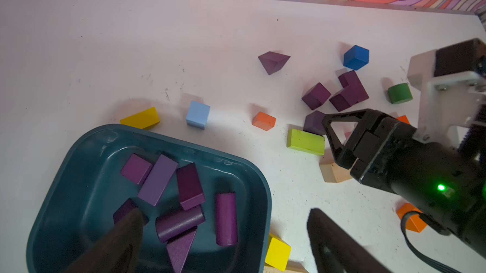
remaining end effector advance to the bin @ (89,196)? 111mm ahead.
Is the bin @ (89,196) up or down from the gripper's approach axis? Shift down.
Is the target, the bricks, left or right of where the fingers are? Should be left.
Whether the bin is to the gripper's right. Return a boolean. False
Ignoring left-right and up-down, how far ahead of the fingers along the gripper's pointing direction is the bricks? 116mm forward.
